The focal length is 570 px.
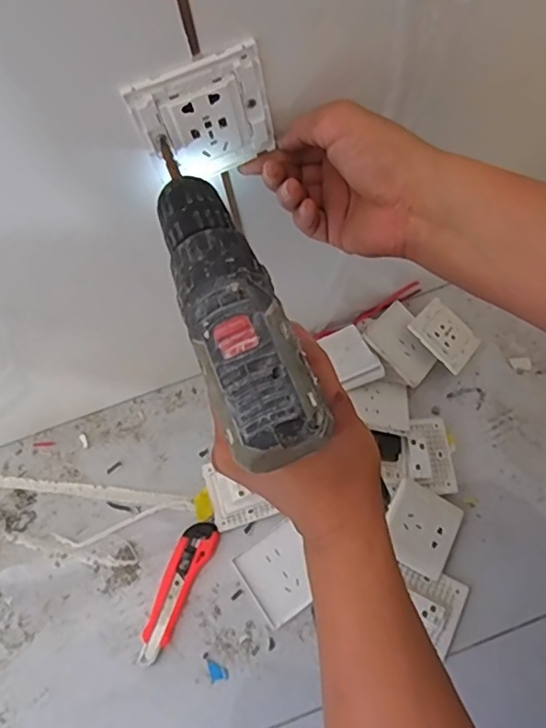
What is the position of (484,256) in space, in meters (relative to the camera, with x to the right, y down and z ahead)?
(0.116, -0.059, 0.309)

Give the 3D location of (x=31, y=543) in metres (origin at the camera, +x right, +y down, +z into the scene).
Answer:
(-0.285, 0.212, 0.681)

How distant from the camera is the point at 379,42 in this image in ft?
1.153

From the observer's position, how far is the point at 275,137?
15.20 inches

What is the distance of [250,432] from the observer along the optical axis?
254mm

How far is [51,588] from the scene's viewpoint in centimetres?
66.5

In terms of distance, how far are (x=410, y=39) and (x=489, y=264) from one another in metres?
0.158

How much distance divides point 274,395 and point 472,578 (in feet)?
1.622

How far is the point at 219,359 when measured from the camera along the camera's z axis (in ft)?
0.882

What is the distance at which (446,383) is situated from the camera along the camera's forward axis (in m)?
0.723

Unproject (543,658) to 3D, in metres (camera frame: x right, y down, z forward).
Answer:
(0.285, 0.310, 0.609)

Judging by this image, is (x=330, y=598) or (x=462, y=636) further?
(x=462, y=636)

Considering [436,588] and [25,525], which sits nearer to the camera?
[436,588]

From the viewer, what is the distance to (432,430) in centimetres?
67.2

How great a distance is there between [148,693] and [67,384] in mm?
343

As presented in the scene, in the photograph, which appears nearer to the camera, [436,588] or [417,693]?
[417,693]

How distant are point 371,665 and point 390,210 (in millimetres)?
242

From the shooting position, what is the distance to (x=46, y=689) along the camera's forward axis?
632 millimetres

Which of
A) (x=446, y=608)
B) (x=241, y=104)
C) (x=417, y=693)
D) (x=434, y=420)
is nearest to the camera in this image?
(x=417, y=693)

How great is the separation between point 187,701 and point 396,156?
58.5 centimetres

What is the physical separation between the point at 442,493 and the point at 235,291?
46.6 centimetres

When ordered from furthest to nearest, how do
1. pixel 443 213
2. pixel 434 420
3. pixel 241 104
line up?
pixel 434 420, pixel 241 104, pixel 443 213

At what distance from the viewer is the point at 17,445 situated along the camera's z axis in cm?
72.7
